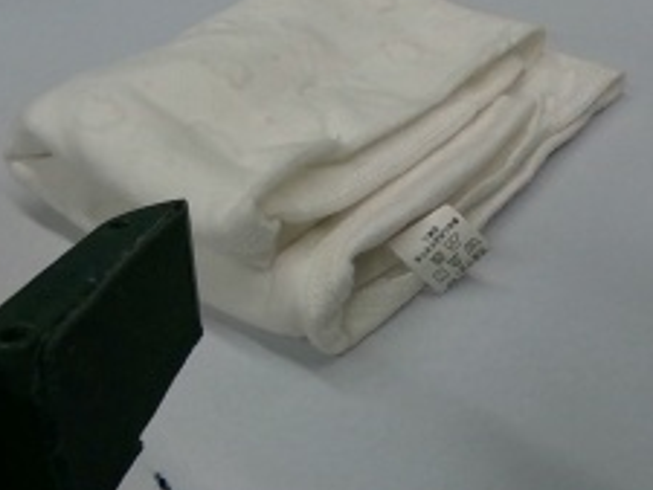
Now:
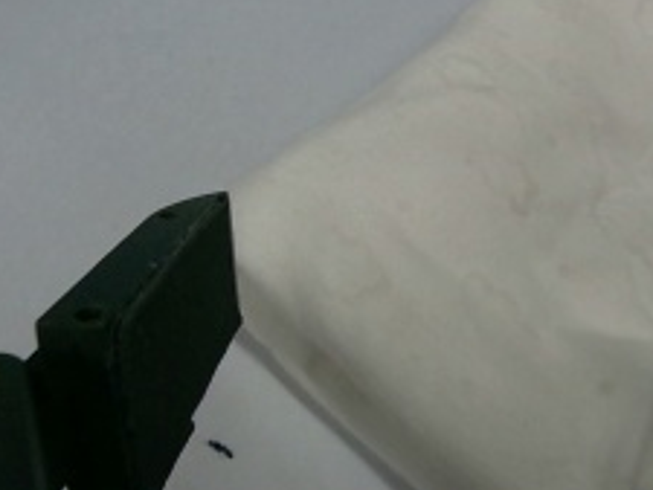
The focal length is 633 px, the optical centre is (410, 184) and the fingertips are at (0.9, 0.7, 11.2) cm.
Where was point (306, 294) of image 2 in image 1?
[69, 132]
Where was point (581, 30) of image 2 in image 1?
[314, 2]
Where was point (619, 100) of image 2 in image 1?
[338, 38]
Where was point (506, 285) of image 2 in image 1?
[224, 127]
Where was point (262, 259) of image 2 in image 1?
[41, 119]
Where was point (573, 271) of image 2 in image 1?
[277, 120]
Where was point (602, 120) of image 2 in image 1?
[320, 47]
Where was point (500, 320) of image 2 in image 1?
[219, 147]
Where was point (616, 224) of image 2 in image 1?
[319, 98]
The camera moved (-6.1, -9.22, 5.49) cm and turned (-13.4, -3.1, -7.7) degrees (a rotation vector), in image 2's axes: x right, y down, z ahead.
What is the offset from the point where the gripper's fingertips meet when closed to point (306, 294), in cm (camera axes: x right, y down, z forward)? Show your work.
In image 1: (69, 132)
Lens distortion: small
With the camera's turn undone = (69, 132) rotated by (13.4, 3.1, 7.7) degrees = (115, -64)
Parallax in y = -64 - 294 = -358 px
Pixels from centre = -64 - 184 = -248 px
Depth = (focal length × move down - pixels from centre × move ahead) / parallax = (633 × (-9.22) - (-248) × 5.49) / (-358) = (-5836.26 - (-1361.52)) / (-358) = -4474.74 / (-358) = 12.5 cm
Right of the camera = (x - centre x) × depth / focal length = (306 - 410) × 12.5 / 633 = -2.1 cm
Down from the camera = (y - centre y) × depth / focal length = (294 - 184) × 12.5 / 633 = 2.2 cm
Offset = (right, down, depth) - fingertips = (-2.1, 2.2, 12.5) - (0.9, 0.7, 11.2) = (-3.0, 1.5, 1.3) cm
Between the fingers? no
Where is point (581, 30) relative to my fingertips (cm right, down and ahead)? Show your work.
In image 1: (314, 2)
Lens distortion: small
With the camera's turn undone = (314, 2) rotated by (13.4, 3.1, 7.7) degrees = (379, -182)
Parallax in y = -182 - 30 = -212 px
Pixels from centre = -182 - 184 = -366 px
Depth = (focal length × move down - pixels from centre × move ahead) / parallax = (633 × (-9.22) - (-366) × 5.49) / (-212) = (-5836.26 - (-2009.34)) / (-212) = -3826.92 / (-212) = 18.1 cm
Right of the camera = (x - centre x) × depth / focal length = (581 - 410) × 18.1 / 633 = 4.9 cm
Down from the camera = (y - centre y) × depth / focal length = (30 - 184) × 18.1 / 633 = -4.4 cm
Offset = (right, down, depth) - fingertips = (4.9, -4.4, 18.1) - (0.9, 0.7, 11.2) = (4.0, -5.1, 6.9) cm
Between the fingers? no
